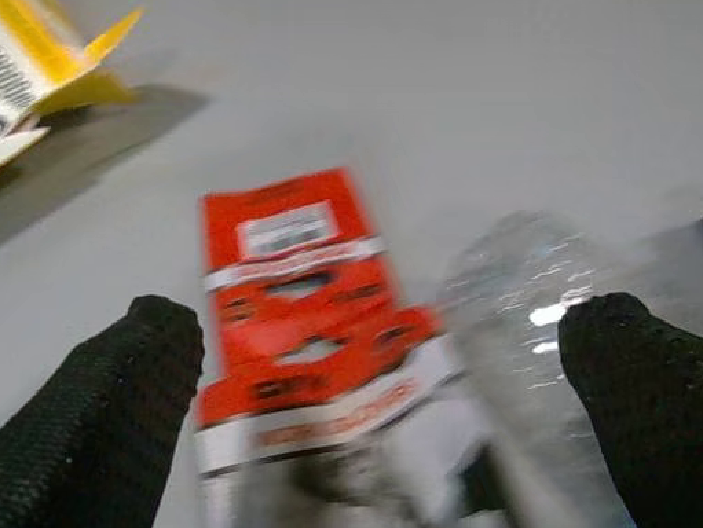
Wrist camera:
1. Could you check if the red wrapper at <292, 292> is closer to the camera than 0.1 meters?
no
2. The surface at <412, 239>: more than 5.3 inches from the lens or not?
yes
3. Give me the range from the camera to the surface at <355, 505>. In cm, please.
12.6 centimeters
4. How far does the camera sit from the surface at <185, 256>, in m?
0.174 meters
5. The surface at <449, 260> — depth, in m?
0.184 meters
